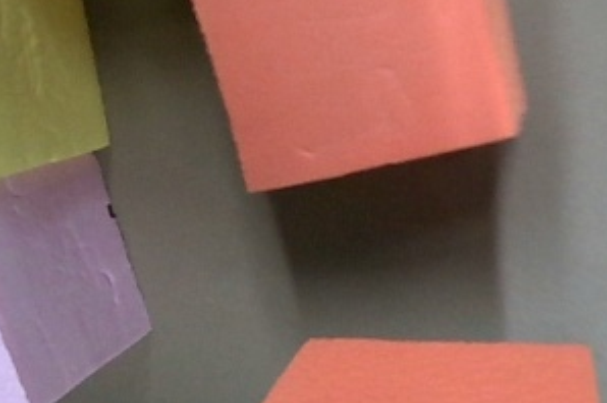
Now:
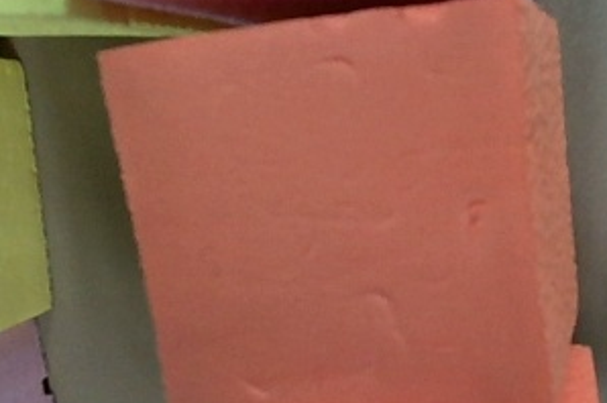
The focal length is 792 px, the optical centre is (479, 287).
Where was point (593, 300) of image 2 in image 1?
[541, 84]
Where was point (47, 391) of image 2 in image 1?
[112, 215]
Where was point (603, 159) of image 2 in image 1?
out of view
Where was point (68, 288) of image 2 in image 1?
[123, 125]
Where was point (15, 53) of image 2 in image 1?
out of view
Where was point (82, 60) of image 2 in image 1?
out of view
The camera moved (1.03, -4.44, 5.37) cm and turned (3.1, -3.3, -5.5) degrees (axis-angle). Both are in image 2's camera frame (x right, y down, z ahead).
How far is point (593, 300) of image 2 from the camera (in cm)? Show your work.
In image 1: (541, 84)
Lens distortion: small
Corrected for the turn = (541, 84) rotated by (-3.1, 3.3, 5.5) degrees = (603, 137)
Disparity in y = 137 - 300 = -163 px
Pixels from centre = 137 - 287 = -150 px
Depth = (focal length * move down - pixels from centre * move ahead) / disparity = (792 * (-4.44) - (-150) * 5.37) / (-163) = (-3516.48 - (-805.5)) / (-163) = -2710.98 / (-163) = 16.6 cm
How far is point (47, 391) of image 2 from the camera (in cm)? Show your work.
In image 1: (112, 215)
Lens distortion: small
Corrected for the turn = (112, 215) rotated by (-3.1, 3.3, 5.5) degrees = (174, 228)
Disparity in y = 228 - 391 = -163 px
Pixels from centre = 228 - 287 = -59 px
Depth = (focal length * move down - pixels from centre * move ahead) / disparity = (792 * (-4.44) - (-59) * 5.37) / (-163) = (-3516.48 - (-316.83)) / (-163) = -3199.65 / (-163) = 19.6 cm
